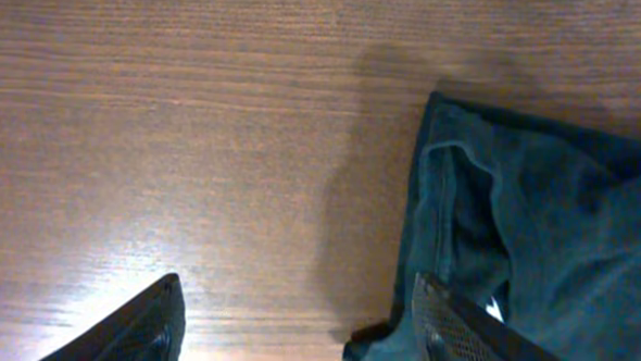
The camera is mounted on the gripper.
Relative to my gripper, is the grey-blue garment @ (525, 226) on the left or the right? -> Right
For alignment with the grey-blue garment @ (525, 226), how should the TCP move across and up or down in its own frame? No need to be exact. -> Right 13cm / down 5cm
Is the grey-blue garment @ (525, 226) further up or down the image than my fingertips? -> Up
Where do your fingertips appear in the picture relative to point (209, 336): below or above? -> Above
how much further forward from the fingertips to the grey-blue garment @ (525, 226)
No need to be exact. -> 9cm
